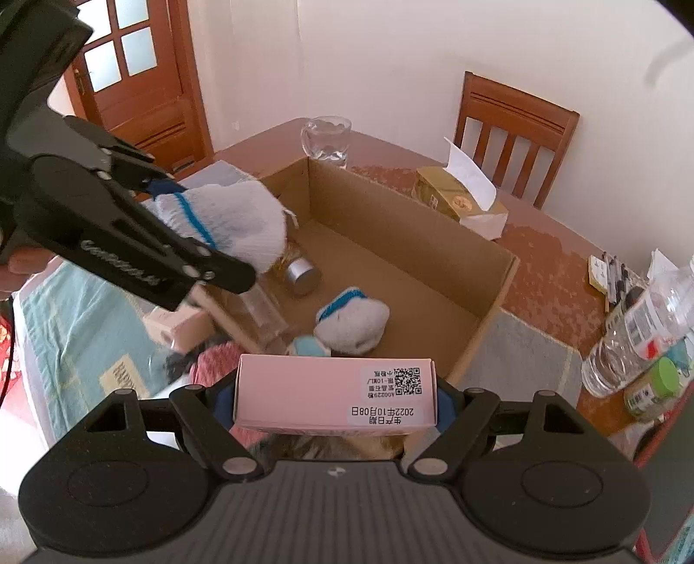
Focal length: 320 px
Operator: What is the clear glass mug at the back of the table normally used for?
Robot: Holding drinks
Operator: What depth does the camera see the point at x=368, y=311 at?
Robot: 12.6 inches or so.
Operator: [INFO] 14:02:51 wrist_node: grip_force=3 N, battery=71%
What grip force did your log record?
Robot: The log recorded a grip force of 3 N.
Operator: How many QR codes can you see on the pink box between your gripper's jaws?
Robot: There is one QR code on the pink box.
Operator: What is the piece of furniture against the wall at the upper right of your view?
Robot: A wooden chair
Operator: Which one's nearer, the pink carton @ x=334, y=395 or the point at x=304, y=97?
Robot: That's the pink carton @ x=334, y=395.
